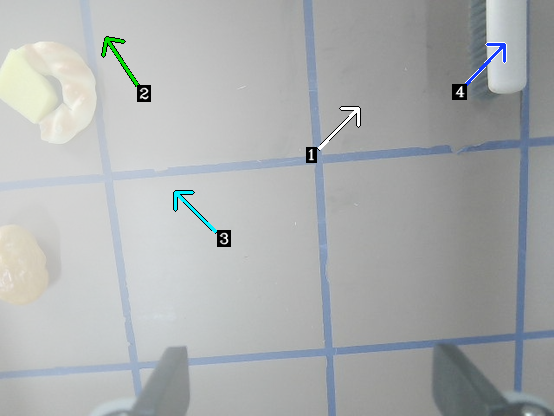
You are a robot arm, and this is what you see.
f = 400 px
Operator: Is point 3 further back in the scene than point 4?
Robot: yes
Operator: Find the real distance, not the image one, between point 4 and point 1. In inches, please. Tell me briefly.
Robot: Around 5.9 in.
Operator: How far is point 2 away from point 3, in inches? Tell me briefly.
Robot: Roughly 7.3 in.
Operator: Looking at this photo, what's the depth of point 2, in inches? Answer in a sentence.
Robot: I'd estimate 17.5 in.
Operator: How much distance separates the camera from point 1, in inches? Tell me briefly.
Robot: About 17.8 in.
